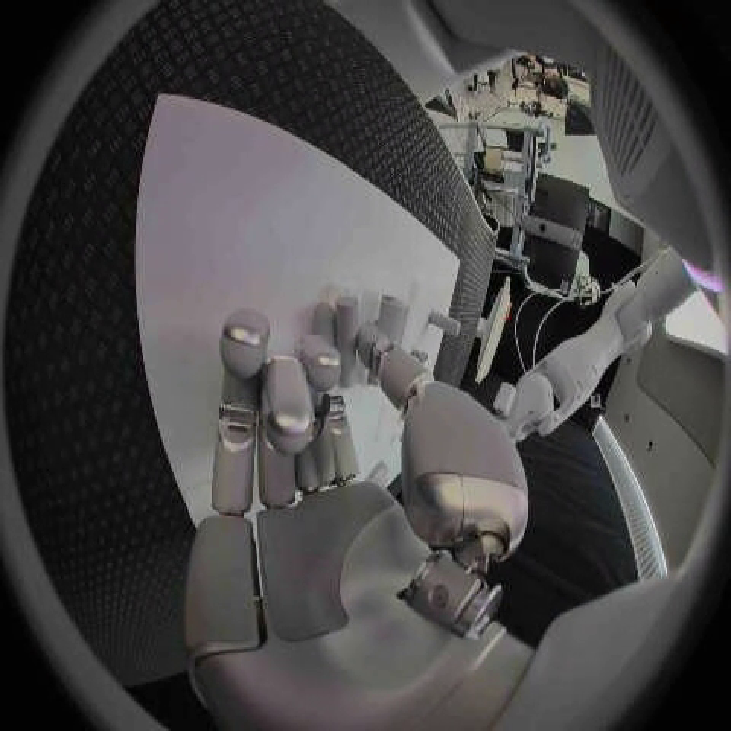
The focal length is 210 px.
please estimate depth for the spot at pixel (204, 372)
A. 1.1 centimeters
B. 4.5 centimeters
C. 9.1 centimeters
D. 2.2 centimeters
C.
How far is the spot at pixel (242, 284) from where the picture was taken?
A. 6.5 centimeters
B. 9.4 centimeters
B.
Is the spot at pixel (363, 136) more distant from the camera than 30 centimeters?
A. No
B. Yes
A.
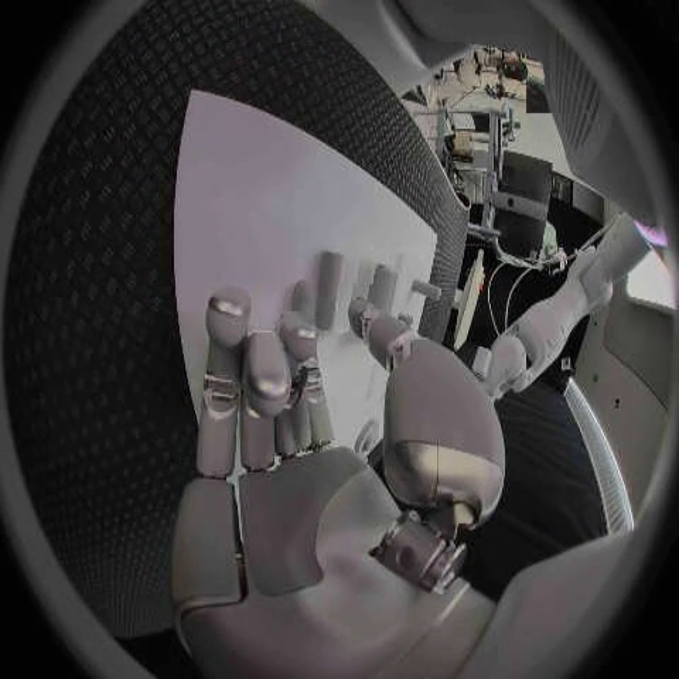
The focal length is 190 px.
please estimate depth for the spot at pixel (357, 266)
A. 9.4 centimeters
B. 15.8 centimeters
B.
How far is the spot at pixel (367, 195) from where the picture was taken?
A. 15.7 centimeters
B. 22.5 centimeters
A.
Is the spot at pixel (446, 253) more distant from the camera than 20 centimeters?
A. Yes
B. No
A.
